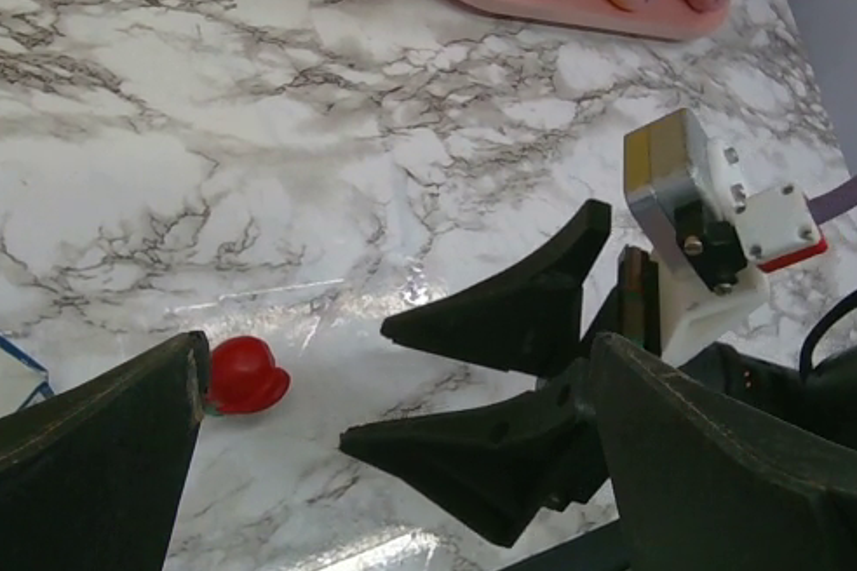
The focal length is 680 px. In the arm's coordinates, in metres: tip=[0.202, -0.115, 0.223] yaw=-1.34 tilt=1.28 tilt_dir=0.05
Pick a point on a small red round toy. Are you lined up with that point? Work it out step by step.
Small red round toy: at (249, 383)
Going straight down, the gripper lands at: (183, 437)
Error right in the picture ≈ 0.016 m
Error up in the picture ≈ 0.020 m
Picture right, in the arm's axes = (cos(yaw), sin(yaw)) = (cos(-1.34), sin(-1.34)) = (0.229, -0.973)
Picture up, in the arm's axes = (-sin(yaw), cos(yaw)) = (0.973, 0.229)
Move = error right × picture right + error up × picture up = 0.016 × (0.229, -0.973) + 0.020 × (0.973, 0.229) = (0.023, -0.011) m
New position = tip + move = (0.202, -0.115) + (0.023, -0.011) = (0.225, -0.126) m
Length of the move = √(0.023² + (-0.011)²) = 0.025 m
Lined up (within 0.02 m)? 0.025 ≥ 0.02, so no
